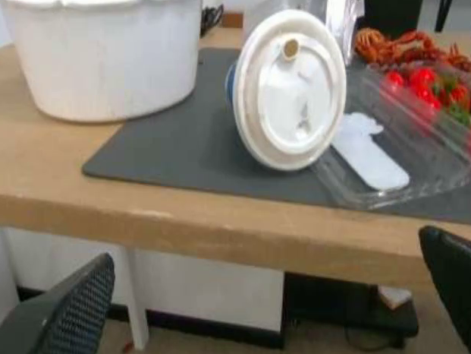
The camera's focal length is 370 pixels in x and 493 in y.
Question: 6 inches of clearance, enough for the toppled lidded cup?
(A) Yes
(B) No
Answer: (A)

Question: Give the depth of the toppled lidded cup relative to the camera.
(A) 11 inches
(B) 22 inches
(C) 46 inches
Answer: (A)

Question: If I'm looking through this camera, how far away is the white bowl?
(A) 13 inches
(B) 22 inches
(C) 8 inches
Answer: (A)

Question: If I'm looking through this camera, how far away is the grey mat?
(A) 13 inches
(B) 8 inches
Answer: (A)

